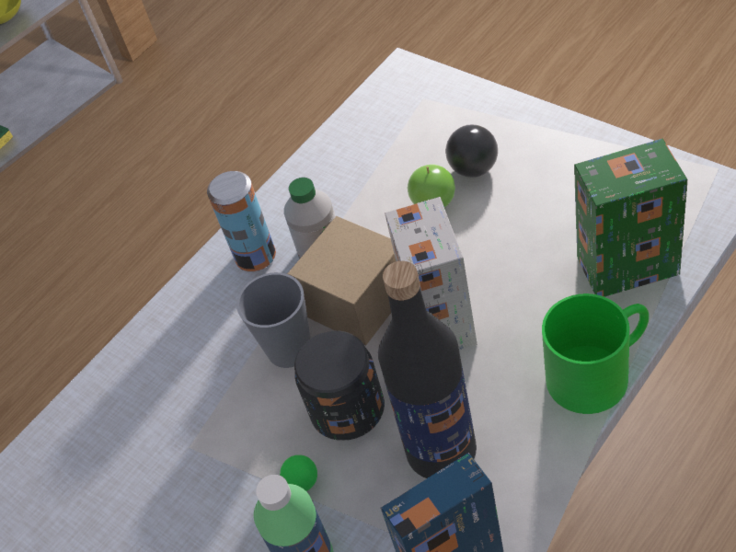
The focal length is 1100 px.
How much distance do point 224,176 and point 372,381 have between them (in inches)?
12.61

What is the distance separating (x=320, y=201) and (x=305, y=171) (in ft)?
0.603

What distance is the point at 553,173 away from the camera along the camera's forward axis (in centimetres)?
139.0

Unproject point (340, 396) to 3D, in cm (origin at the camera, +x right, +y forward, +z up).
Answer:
(-2.8, 113.1, -12.4)

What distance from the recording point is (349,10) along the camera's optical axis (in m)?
2.683

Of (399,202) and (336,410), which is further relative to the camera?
(399,202)

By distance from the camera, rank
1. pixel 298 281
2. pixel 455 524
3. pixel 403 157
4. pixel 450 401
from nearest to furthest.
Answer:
pixel 455 524 → pixel 450 401 → pixel 298 281 → pixel 403 157

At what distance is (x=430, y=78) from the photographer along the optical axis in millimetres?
1541

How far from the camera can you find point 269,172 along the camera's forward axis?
238.1 centimetres

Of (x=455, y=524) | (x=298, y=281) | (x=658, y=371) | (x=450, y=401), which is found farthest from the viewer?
(x=658, y=371)

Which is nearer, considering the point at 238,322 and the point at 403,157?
the point at 238,322

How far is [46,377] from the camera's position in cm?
213.2

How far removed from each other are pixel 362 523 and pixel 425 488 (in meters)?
0.212

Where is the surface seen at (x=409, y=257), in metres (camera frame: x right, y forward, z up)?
(0.043, 1.138, 0.020)

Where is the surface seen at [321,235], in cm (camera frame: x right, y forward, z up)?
(-5.4, 128.3, 4.8)

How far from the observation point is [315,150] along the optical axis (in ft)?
4.888

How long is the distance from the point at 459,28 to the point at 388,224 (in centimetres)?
150.6

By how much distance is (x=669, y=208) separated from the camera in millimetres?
1165

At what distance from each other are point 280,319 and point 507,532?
368mm

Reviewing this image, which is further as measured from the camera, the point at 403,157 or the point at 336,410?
the point at 403,157

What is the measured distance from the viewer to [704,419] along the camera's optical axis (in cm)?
183.9

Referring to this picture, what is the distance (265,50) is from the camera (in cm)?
264.3

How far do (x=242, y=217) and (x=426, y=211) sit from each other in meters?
0.241
